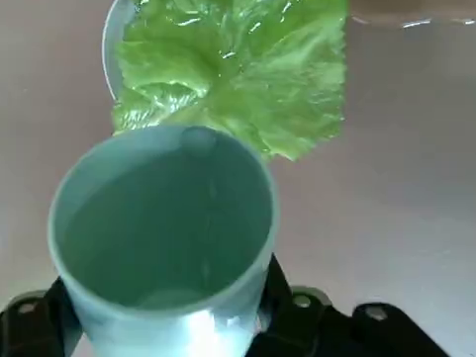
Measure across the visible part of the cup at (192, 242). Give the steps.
Actual size ≈ 6.4 cm
Opposite edges: (48, 242), (273, 242)
Apparent size = 273 − 48 = 225 px
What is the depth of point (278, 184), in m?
0.277
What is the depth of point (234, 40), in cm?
18.4
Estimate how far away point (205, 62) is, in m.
0.194
